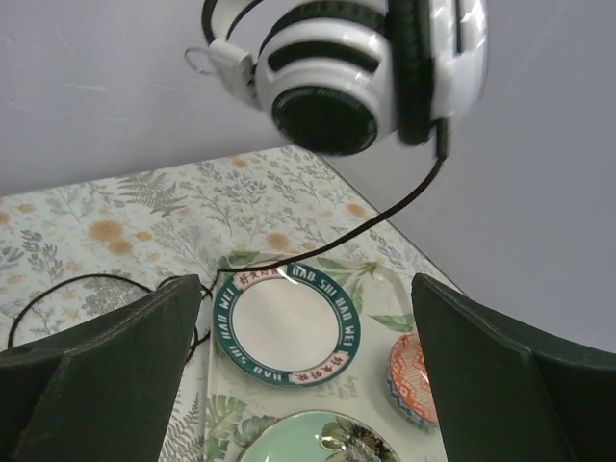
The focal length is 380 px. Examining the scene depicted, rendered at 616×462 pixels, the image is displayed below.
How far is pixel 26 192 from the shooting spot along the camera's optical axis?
0.600 metres

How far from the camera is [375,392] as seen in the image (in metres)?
0.486

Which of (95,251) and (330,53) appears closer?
(330,53)

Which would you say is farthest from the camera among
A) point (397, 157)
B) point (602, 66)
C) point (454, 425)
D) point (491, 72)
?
point (397, 157)

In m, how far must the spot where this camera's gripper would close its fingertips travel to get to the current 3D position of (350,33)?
0.143

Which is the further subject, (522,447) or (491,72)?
(491,72)

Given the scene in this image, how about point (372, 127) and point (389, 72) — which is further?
point (372, 127)

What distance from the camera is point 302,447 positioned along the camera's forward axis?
405 mm

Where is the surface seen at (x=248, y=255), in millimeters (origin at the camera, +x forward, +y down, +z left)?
(586, 31, 92)

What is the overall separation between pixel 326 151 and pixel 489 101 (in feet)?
1.500

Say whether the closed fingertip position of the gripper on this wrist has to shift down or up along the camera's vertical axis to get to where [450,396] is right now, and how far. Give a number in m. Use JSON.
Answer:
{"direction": "down", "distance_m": 0.027}

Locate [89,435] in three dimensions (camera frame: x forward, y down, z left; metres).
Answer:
(0.075, 0.040, 0.044)

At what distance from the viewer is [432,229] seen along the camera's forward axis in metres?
0.728

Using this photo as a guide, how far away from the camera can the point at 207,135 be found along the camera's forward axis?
0.759 m

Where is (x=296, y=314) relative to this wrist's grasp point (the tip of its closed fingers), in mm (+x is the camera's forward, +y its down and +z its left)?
(383, 92, 15)

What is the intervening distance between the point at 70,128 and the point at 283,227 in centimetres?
37.3

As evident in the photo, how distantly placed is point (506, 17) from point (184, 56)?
0.501 m

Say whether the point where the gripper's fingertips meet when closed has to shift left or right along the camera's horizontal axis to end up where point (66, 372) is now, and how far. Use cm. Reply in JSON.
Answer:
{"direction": "left", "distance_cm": 4.2}

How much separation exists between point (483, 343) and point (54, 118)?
66.8 cm

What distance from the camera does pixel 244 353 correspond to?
18.23 inches

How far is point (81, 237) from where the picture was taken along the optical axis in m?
0.544

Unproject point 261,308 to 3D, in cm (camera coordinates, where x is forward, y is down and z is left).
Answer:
(52.3, 10.1, 6.5)

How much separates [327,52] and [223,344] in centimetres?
35.3

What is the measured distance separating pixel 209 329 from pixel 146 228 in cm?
20.4

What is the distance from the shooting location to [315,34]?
20.8cm

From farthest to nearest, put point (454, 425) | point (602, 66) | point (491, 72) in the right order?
1. point (491, 72)
2. point (602, 66)
3. point (454, 425)

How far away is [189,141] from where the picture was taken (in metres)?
0.740
